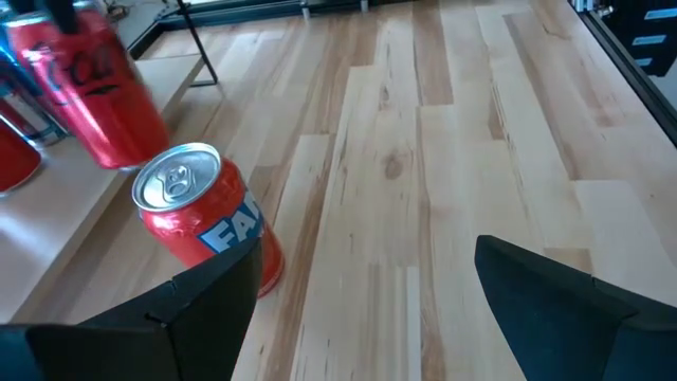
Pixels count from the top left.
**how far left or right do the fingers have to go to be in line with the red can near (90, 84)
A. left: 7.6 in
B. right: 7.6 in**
A

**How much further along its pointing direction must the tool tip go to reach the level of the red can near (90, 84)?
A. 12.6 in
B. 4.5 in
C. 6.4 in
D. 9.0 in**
C

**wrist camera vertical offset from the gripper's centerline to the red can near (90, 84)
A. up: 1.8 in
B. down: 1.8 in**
A

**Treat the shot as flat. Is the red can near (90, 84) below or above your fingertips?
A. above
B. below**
A

